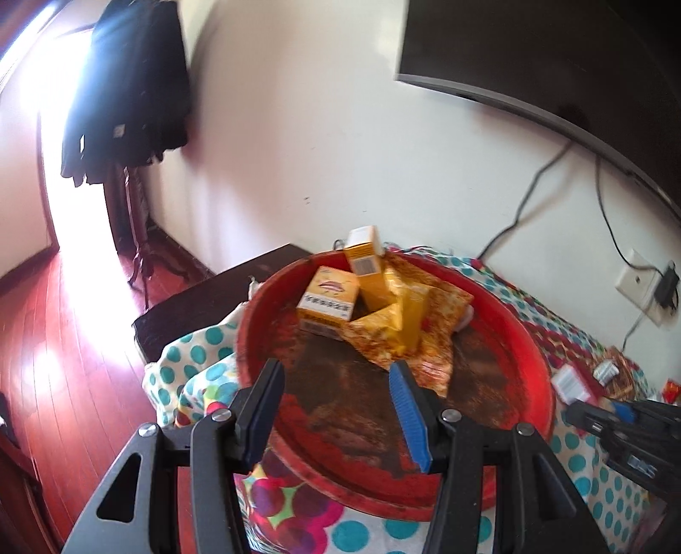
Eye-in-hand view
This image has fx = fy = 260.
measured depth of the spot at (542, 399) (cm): 19.2
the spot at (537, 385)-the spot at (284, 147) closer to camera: spot at (537, 385)
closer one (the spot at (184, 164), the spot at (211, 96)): spot at (211, 96)
